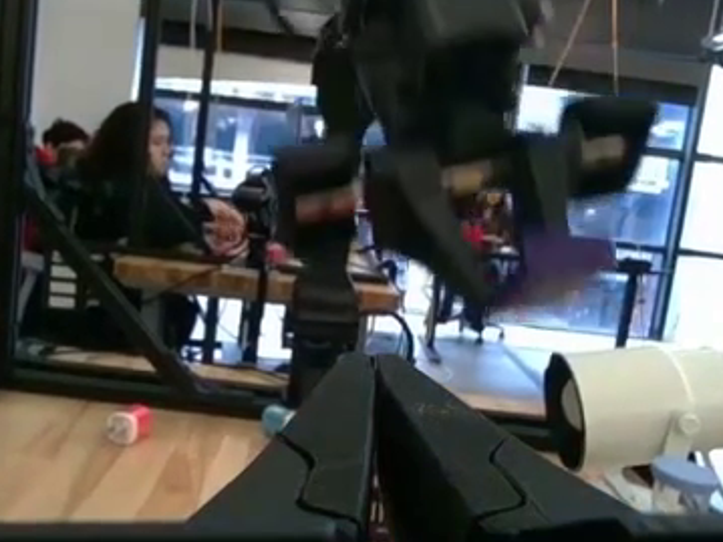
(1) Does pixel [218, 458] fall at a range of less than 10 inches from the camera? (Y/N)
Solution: N
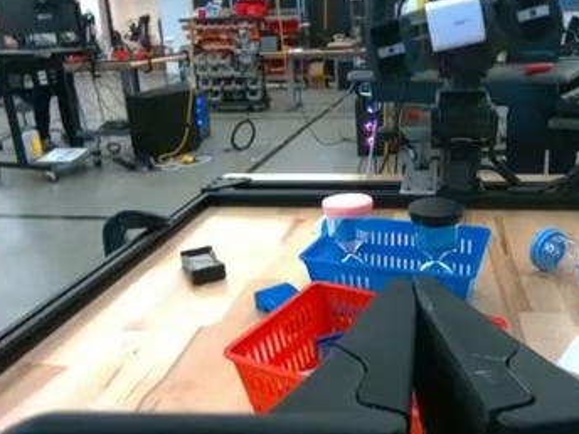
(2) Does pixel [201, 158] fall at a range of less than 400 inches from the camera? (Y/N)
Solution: Y
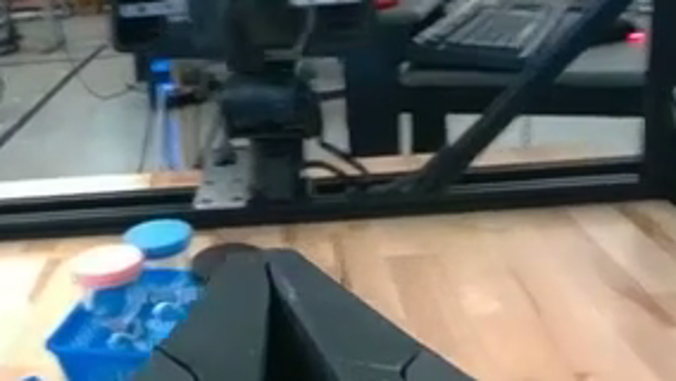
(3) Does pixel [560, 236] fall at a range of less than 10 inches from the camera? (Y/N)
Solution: N
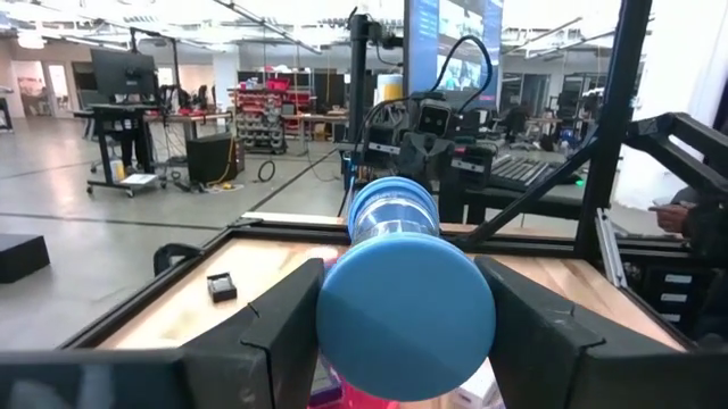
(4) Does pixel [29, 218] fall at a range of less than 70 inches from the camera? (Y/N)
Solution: N
